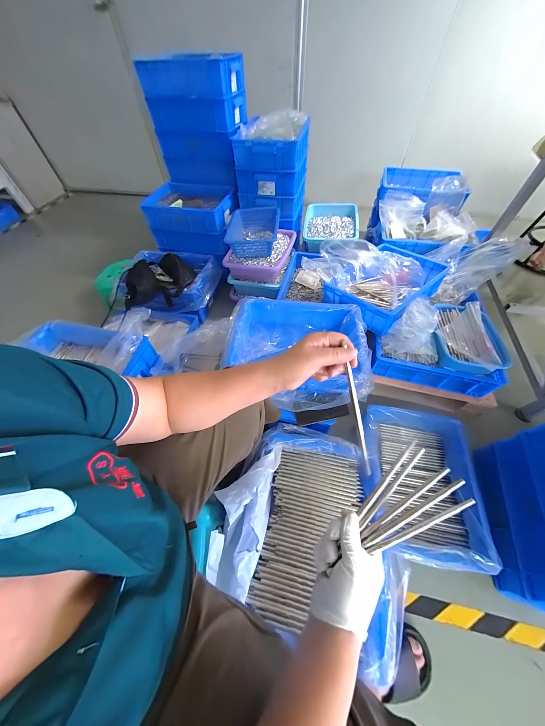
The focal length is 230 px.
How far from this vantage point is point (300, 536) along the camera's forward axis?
0.57 m

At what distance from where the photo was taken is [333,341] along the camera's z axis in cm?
32.9

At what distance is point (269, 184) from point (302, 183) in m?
0.22

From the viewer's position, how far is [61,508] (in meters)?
0.15

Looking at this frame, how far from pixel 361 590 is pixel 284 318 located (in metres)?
0.75

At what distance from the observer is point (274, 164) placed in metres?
1.02

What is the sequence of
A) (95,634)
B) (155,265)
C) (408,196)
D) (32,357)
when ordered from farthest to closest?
(155,265) > (408,196) > (32,357) > (95,634)

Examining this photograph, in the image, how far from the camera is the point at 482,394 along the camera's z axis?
0.83m

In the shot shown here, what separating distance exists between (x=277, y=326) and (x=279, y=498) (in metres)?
0.58

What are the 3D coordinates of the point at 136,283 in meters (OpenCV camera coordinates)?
(-0.605, -0.352, 1.027)

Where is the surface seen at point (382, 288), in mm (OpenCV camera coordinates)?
(464, -312, 972)

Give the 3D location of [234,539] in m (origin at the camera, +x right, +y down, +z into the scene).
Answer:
(-0.094, 0.438, 0.574)

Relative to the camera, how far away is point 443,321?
85.1 cm

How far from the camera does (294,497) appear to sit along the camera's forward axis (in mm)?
626

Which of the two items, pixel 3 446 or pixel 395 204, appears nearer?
pixel 3 446

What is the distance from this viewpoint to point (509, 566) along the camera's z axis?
25.07 inches

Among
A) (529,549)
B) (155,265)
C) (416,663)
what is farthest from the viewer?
(155,265)

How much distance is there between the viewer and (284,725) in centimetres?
22.2

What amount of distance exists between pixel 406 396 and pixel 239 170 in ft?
4.29

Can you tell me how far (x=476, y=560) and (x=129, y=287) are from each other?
1501 millimetres

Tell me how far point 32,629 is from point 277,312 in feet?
2.68

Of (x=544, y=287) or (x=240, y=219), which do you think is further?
(x=544, y=287)

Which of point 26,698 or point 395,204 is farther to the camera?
point 395,204
